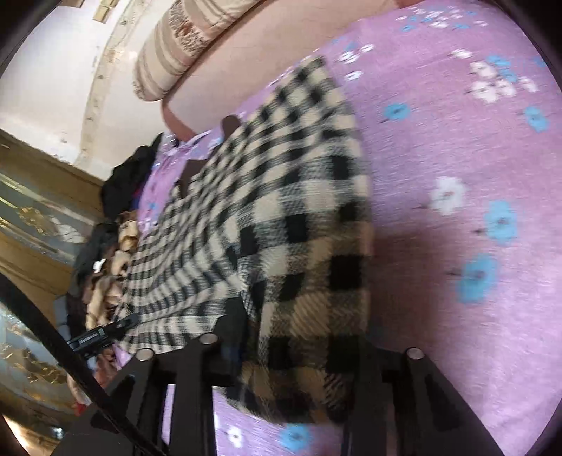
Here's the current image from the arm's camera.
How distant is the spot at (403, 159) from the spot at (168, 134)? Use inches. No need to be exact. Write numbers in words.
Thirty-one inches
What's the spatial distance between the spot at (248, 108) and the spot at (150, 155)? Use inches. No need to be exact. Write numbers in words.
Twenty-five inches
Which is farther away in this picture, the spot at (176, 362) or the spot at (248, 108)?
The spot at (248, 108)
Of the spot at (168, 134) and the spot at (198, 65), which is a longer way from the camera?
The spot at (168, 134)
What is the depth value of the spot at (403, 159)? Use inches. No need to be exact. Write numbers in words.
Four inches
So how far away from us is the spot at (373, 230) in this picture? Use inches. No need to be exact. Write numbers in words.
Four inches
